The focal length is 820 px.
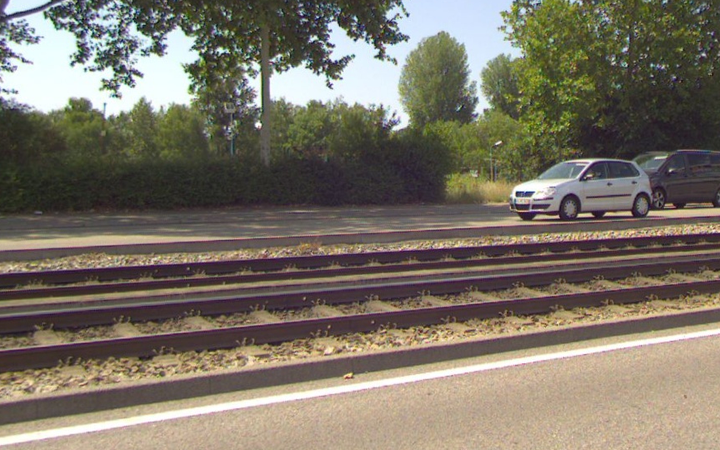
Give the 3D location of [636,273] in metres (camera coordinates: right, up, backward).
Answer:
(3.65, -0.61, -10.73)

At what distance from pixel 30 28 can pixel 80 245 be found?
58.0 feet

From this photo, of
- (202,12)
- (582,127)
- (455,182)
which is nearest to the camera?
(202,12)

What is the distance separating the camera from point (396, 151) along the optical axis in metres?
29.7

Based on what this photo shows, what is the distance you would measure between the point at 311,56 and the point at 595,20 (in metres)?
16.3

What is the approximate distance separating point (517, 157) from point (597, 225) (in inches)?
972

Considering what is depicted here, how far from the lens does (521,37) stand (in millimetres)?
33281

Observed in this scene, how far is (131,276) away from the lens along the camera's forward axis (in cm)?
1068

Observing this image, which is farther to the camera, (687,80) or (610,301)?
(687,80)

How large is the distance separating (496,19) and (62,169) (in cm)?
2303

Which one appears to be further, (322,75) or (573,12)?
(573,12)

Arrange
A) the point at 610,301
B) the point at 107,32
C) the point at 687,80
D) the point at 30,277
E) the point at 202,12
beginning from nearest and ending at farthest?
1. the point at 610,301
2. the point at 30,277
3. the point at 107,32
4. the point at 202,12
5. the point at 687,80

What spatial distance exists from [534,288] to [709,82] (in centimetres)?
3134

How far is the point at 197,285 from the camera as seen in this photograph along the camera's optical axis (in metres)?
8.84

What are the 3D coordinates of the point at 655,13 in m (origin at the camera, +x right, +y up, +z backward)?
(11.95, 8.18, -32.02)

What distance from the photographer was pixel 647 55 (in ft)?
112

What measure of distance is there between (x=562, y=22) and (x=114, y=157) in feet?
62.5

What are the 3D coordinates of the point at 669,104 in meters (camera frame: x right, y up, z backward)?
(13.80, 5.12, -35.61)

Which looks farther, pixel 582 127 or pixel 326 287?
pixel 582 127

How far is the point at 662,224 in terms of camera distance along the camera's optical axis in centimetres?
1700

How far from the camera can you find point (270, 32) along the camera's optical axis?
97.5 ft

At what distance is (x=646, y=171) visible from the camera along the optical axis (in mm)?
20704

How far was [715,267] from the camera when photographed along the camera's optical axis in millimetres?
11226
